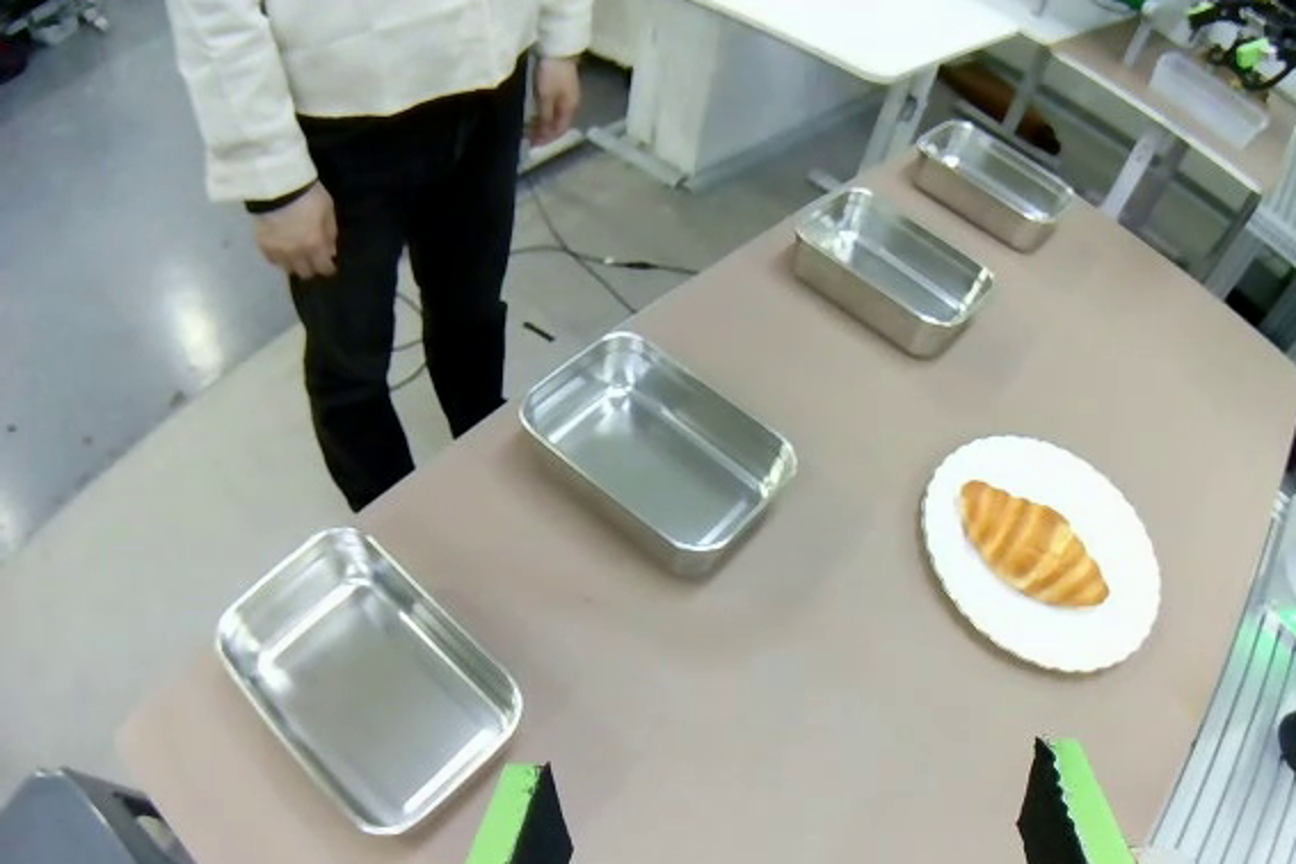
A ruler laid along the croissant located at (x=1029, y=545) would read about 12.4 cm.
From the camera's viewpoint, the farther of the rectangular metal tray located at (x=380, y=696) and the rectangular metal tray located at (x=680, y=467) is the rectangular metal tray located at (x=680, y=467).
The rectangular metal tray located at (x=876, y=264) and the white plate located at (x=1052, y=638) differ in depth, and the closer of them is the white plate.
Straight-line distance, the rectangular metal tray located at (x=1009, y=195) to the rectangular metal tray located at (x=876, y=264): 28.0 cm.
